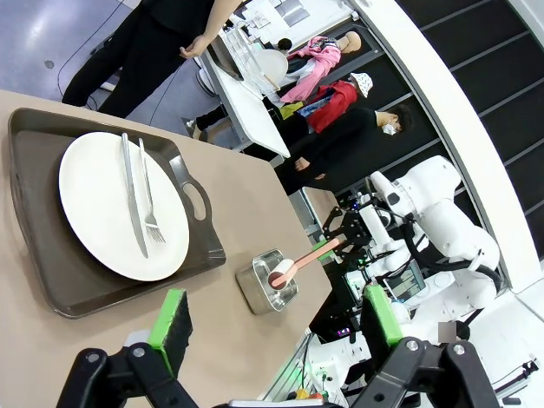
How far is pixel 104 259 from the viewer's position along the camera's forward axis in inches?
14.15

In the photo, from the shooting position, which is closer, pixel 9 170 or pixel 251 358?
pixel 9 170

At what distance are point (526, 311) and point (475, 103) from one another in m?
2.60

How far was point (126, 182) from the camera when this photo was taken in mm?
472

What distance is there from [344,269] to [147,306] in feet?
6.11

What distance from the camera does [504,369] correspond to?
209.1cm

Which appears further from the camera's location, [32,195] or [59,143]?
[59,143]

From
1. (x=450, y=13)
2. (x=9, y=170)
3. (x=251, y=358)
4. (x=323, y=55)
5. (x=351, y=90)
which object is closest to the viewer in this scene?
(x=9, y=170)

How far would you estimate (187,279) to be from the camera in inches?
20.55

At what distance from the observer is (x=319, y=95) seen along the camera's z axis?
293.2cm

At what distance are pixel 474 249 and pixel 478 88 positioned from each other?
3743mm

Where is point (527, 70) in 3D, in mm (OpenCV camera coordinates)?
(3349, -1759, 2870)

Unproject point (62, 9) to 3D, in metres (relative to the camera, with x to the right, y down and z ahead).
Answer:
(-1.548, -1.447, 1.631)

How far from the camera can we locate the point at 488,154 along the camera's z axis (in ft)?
10.61

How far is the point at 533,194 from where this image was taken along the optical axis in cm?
304.2

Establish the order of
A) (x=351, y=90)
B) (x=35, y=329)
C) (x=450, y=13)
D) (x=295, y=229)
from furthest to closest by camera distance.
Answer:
(x=450, y=13) → (x=351, y=90) → (x=295, y=229) → (x=35, y=329)

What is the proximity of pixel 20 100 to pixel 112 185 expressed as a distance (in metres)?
0.20

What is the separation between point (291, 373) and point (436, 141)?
3609 mm

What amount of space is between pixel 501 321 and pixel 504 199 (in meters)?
1.50

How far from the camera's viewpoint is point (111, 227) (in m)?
0.40

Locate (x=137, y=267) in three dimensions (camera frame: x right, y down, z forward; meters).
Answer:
(-0.188, 0.089, 0.408)

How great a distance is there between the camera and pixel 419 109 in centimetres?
363.7

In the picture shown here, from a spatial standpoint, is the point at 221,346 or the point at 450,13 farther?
the point at 450,13
